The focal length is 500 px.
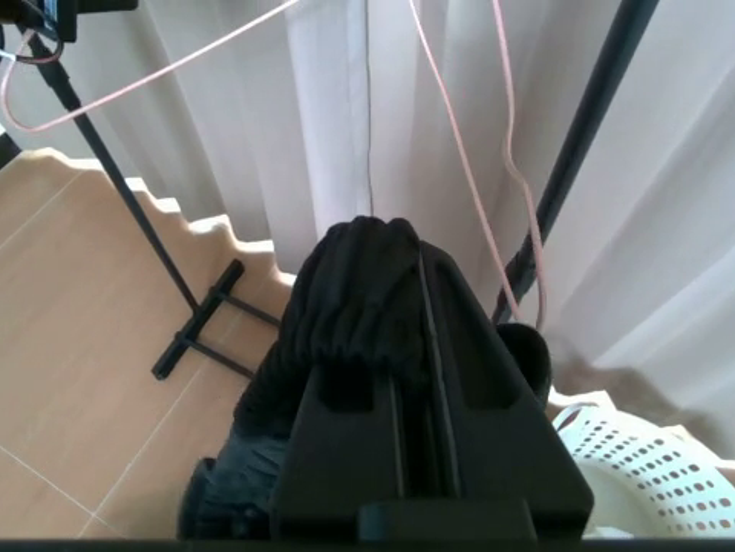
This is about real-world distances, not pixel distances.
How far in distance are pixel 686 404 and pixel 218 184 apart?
1.22m

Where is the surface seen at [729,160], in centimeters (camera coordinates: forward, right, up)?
(62.3, 45.2, 14.4)

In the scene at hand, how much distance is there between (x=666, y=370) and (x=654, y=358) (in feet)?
0.12

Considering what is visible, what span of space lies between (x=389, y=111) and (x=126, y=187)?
1.783 ft

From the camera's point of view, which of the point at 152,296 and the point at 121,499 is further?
the point at 152,296

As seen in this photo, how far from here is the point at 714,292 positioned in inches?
30.55

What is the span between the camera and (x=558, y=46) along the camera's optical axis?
62.0cm

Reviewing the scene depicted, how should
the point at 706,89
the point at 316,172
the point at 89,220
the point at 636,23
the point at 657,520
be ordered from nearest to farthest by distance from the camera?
the point at 636,23 < the point at 706,89 < the point at 316,172 < the point at 657,520 < the point at 89,220

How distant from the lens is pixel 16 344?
1.42m

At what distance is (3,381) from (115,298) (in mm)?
362

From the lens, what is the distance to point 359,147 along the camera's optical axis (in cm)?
89.5

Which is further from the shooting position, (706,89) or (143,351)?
(143,351)

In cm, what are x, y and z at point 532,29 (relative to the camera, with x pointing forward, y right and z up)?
(62.6, 20.7, 30.9)

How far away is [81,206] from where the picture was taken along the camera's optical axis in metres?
1.68

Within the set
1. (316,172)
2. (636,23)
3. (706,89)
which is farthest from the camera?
(316,172)

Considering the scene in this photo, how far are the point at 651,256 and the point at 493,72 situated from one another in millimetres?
396

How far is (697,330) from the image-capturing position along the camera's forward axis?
0.89m

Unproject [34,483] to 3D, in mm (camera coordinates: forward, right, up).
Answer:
(1232, -833, -519)

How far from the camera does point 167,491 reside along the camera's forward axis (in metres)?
1.22

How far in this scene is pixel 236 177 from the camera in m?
1.26

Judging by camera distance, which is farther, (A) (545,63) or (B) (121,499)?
(B) (121,499)

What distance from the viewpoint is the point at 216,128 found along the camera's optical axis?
1119mm

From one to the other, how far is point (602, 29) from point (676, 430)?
101.1cm
